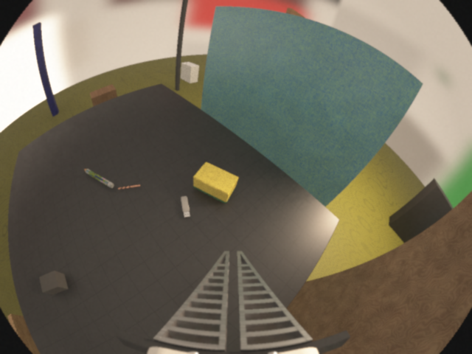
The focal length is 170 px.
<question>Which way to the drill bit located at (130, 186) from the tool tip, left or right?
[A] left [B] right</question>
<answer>A</answer>
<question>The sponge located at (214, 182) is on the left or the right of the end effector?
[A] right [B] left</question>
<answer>B</answer>
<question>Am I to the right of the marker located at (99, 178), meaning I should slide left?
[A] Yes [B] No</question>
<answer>A</answer>
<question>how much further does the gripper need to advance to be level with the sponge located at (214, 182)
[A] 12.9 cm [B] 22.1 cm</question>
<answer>B</answer>
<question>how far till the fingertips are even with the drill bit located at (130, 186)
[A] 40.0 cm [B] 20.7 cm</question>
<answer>B</answer>
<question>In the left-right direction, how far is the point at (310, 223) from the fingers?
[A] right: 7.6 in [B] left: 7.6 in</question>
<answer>A</answer>
